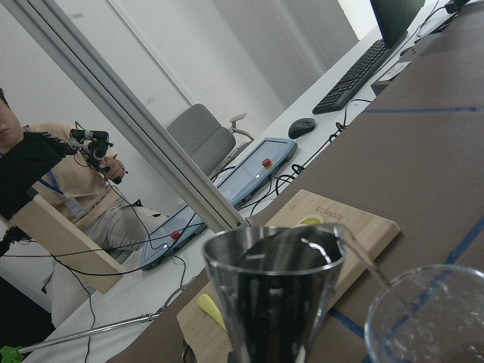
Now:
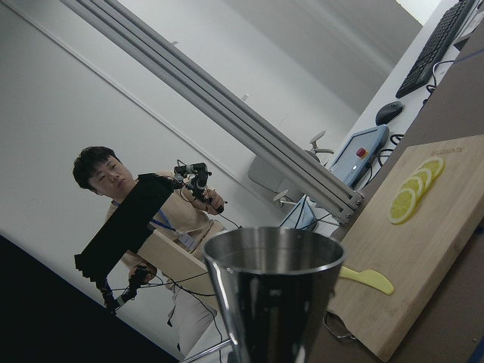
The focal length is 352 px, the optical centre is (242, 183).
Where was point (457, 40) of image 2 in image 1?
[375, 82]
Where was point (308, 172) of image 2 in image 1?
[203, 194]
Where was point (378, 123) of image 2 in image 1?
[290, 135]
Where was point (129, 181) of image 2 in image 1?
[14, 132]
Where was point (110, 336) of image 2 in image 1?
out of view
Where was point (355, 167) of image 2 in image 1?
[257, 176]
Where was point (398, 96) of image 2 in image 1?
[314, 112]
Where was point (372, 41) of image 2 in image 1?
[310, 37]
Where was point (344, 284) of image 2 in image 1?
[208, 323]
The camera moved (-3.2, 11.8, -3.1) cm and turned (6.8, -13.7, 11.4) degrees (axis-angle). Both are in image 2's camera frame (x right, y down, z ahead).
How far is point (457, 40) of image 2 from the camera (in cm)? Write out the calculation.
Same point in image 1: (375, 82)
Lens distortion: small
With the camera's turn undone = (375, 82) rotated by (-6.8, 13.7, -11.4) degrees = (454, 81)
Shift in y = 81 - 40 = 41 px
Pixels from centre = 81 - 183 = -102 px
Depth = (focal length · move down - pixels from centre · move ahead) / shift = (352 · 11.8 - (-102) · (-3.1)) / 41 = (4153.6 - 316.2) / 41 = 3837.4 / 41 = 93.6 cm
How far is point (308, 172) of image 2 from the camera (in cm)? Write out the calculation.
Same point in image 1: (203, 194)
Lens distortion: small
With the camera's turn undone = (203, 194) rotated by (-6.8, 13.7, -11.4) degrees = (294, 235)
Shift in y = 235 - 172 = 63 px
Pixels from centre = 235 - 183 = 52 px
Depth = (focal length · move down - pixels from centre · move ahead) / shift = (352 · 11.8 - 52 · (-3.1)) / 63 = (4153.6 - (-161.2)) / 63 = 4314.8 / 63 = 68.5 cm
